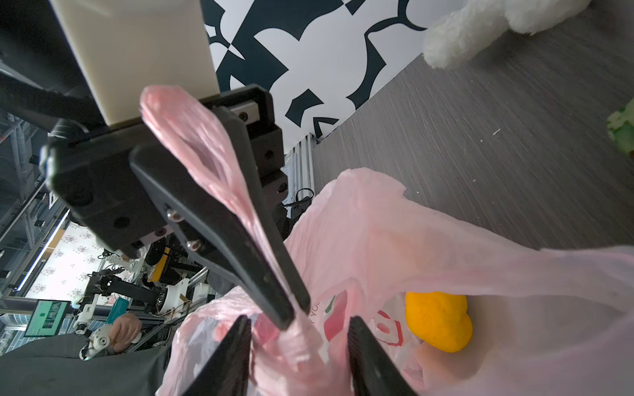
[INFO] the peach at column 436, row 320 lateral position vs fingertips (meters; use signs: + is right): +0.125
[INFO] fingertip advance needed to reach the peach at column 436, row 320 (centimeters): 8.1
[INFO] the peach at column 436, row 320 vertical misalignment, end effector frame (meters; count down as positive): +0.104
